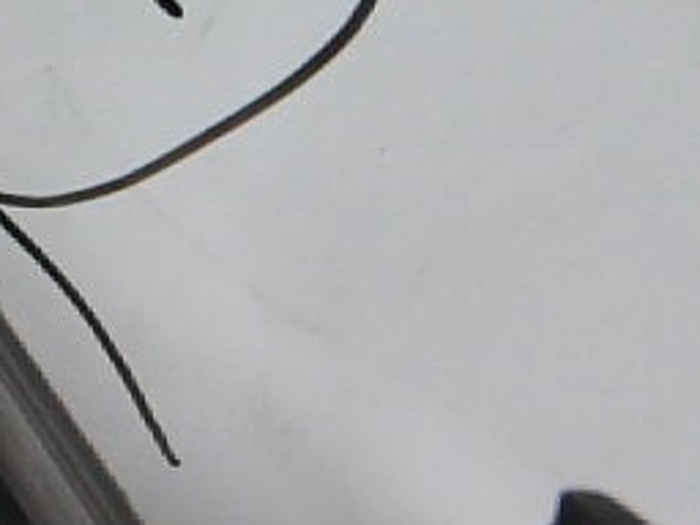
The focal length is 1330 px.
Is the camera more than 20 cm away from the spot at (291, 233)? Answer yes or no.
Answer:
Yes.
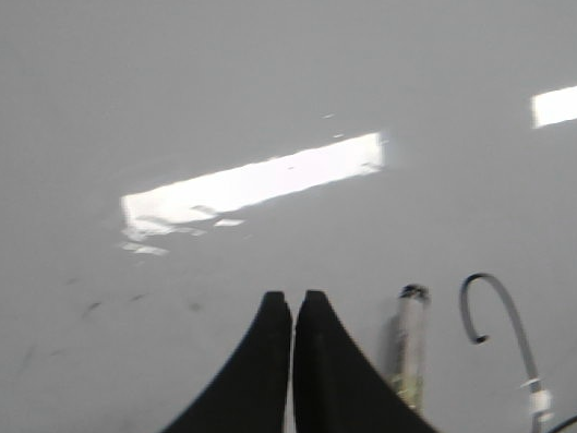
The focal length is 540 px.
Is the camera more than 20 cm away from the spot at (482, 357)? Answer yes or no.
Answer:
Yes.
